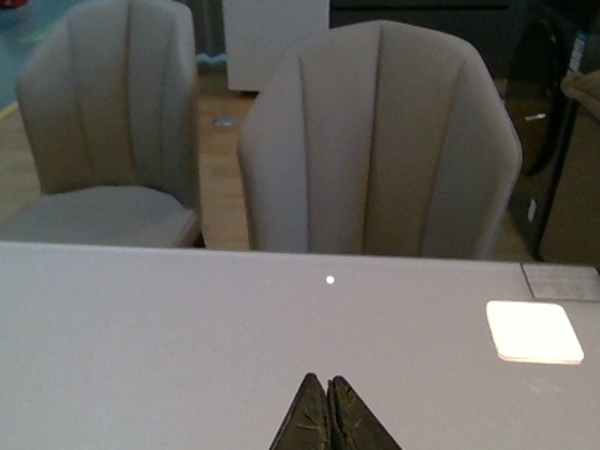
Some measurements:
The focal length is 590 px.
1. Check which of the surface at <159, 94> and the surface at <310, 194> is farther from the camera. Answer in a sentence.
Given the surface at <159, 94> and the surface at <310, 194>, the farther one from the lens is the surface at <159, 94>.
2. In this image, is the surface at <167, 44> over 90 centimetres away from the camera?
yep
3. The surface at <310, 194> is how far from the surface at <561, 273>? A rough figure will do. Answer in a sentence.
The surface at <310, 194> lies at a distance from the surface at <561, 273> of about 43 centimetres.
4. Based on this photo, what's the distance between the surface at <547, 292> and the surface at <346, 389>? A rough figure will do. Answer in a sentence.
The distance of the surface at <547, 292> from the surface at <346, 389> is about 69 centimetres.
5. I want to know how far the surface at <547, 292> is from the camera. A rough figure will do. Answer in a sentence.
In this image, the depth of the surface at <547, 292> is roughly 72 centimetres.
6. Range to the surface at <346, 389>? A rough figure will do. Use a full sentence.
The distance between the camera and the surface at <346, 389> comes out to 9 centimetres.
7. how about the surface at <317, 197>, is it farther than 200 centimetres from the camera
nope
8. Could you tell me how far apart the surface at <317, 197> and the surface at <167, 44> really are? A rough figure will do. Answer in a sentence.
The distance from the surface at <317, 197> to the surface at <167, 44> is 48 centimetres.
